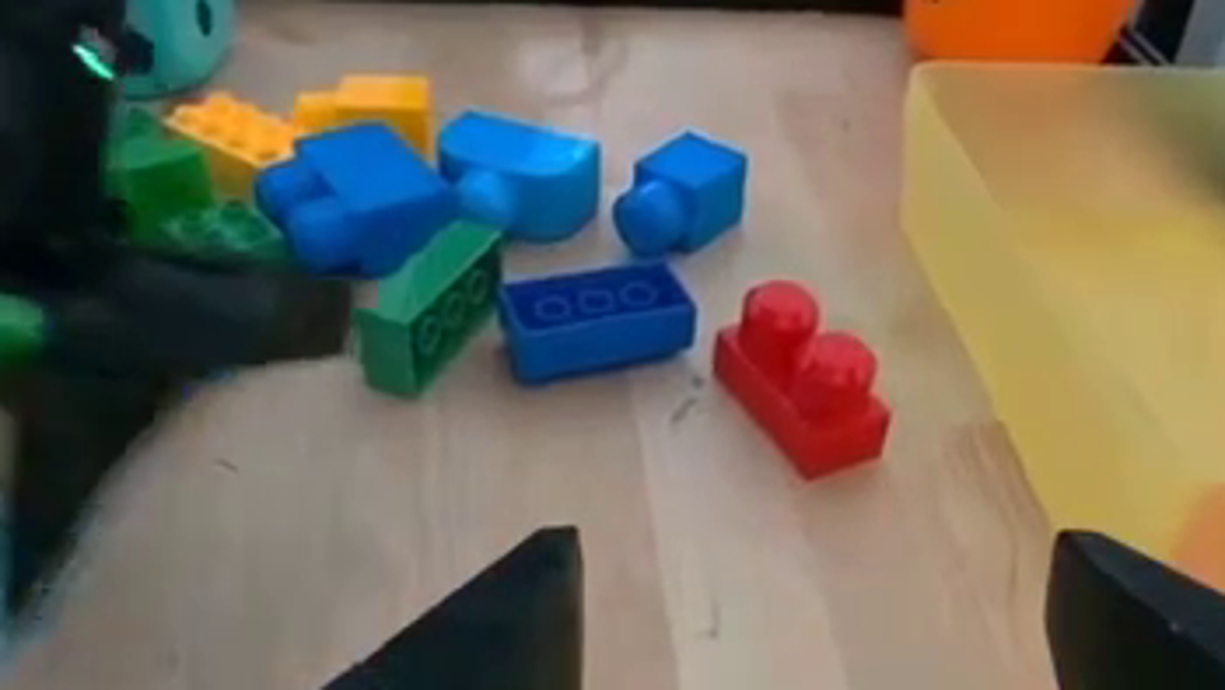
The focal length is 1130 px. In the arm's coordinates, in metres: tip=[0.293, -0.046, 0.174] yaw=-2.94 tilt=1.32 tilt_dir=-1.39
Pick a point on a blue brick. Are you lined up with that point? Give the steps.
Blue brick: at (600, 320)
Going straight down, the gripper lands: below the image
Gap right in the image ≈ -0.043 m
Gap up in the image ≈ 0.246 m
Image right, in the arm's axes = (cos(yaw), sin(yaw)) = (cos(-2.94), sin(-2.94)) = (-0.980, -0.200)
Image up, in the arm's axes = (-sin(yaw), cos(yaw)) = (0.200, -0.980)
Move = gap right × image right + gap up × image up = -0.043 × (-0.980, -0.200) + 0.246 × (0.200, -0.980) = (0.091, -0.232) m
Goal = tip + move = (0.293, -0.046) + (0.091, -0.232) = (0.384, -0.278) m
Length of the move = √(0.091² + (-0.232)²) = 0.249 m
Lined up (within 0.02 m)? 0.249 ≥ 0.02, so no
